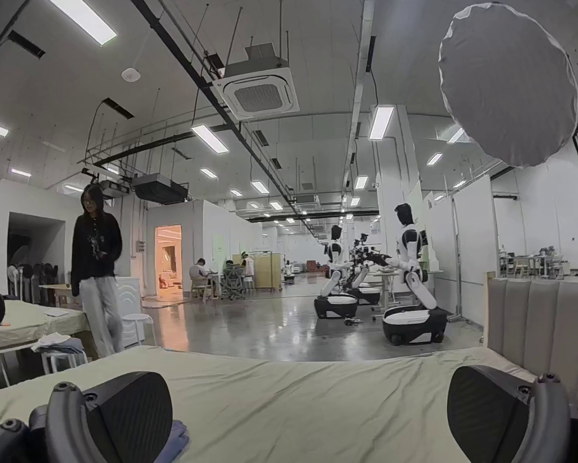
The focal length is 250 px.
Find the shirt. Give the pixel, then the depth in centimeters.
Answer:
[176, 440], 43.3 centimeters

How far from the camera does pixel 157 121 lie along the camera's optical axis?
6.462 metres

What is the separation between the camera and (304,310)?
5.000m

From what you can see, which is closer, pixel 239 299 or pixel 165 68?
pixel 165 68

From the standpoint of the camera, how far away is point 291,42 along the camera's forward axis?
425.4 centimetres

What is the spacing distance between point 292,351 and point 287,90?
3.403m

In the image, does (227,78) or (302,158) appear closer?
(227,78)

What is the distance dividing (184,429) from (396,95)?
750.6cm

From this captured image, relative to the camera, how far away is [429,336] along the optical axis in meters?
2.194

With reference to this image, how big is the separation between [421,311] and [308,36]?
5275 millimetres

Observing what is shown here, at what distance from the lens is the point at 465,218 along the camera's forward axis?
2707mm

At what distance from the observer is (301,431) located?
20.48 inches

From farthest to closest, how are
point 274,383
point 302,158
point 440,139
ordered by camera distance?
1. point 302,158
2. point 440,139
3. point 274,383

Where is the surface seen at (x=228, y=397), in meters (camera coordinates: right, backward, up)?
(-0.222, -0.726, -0.573)

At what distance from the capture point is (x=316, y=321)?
3956mm

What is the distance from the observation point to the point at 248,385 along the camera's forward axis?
827 millimetres

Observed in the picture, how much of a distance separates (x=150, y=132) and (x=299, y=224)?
19.290 feet

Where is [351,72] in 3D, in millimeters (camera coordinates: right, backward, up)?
(1410, -5088, 3843)
